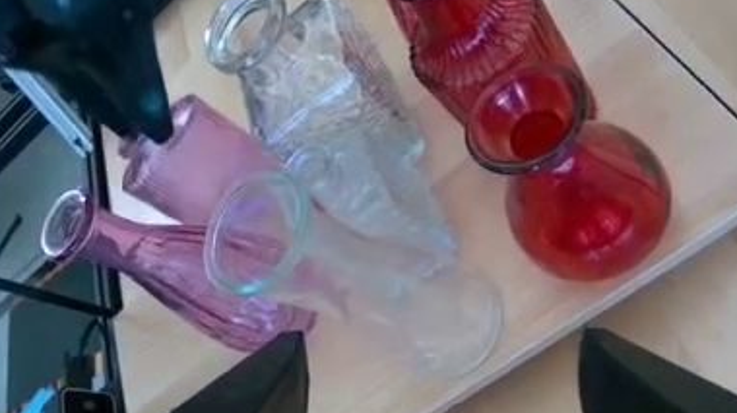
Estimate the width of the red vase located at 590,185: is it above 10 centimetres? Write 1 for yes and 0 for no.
0

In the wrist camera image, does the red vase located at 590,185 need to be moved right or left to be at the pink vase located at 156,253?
left

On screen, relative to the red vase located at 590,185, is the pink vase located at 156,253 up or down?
down

